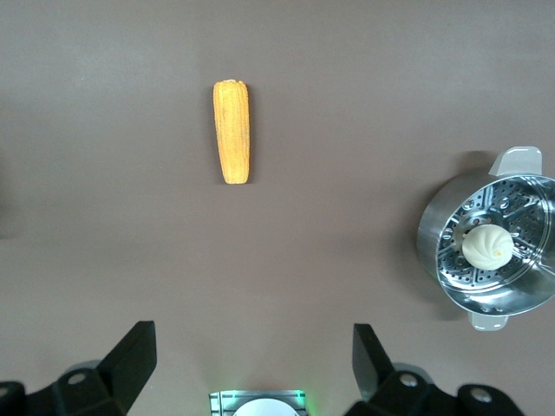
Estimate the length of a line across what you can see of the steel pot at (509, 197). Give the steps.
Real size ≈ 25.1 cm
Opposite edges: (463, 175), (533, 308)
Size in the image = √((533 − 463)² + (308 − 175)²) = 150 px
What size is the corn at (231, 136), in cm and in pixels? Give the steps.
Real size ≈ 15.2 cm
Opposite edges: (229, 80), (234, 183)
Size in the image = √((234 − 229)² + (183 − 80)²) = 103 px
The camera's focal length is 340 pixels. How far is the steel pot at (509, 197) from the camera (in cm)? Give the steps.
Depth = focal length × real size ÷ size in the image = 340 × 25.1 ÷ 150 = 56.9 cm
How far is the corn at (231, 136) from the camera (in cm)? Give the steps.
Depth = focal length × real size ÷ size in the image = 340 × 15.2 ÷ 103 = 50.2 cm
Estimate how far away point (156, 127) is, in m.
0.54
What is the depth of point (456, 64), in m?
0.51
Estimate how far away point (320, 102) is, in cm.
52.7
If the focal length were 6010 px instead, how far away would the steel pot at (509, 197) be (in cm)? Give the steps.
Depth = focal length × real size ÷ size in the image = 6010 × 25.1 ÷ 150 = 1005.7 cm
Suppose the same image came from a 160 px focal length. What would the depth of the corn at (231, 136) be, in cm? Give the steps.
Depth = focal length × real size ÷ size in the image = 160 × 15.2 ÷ 103 = 23.6 cm
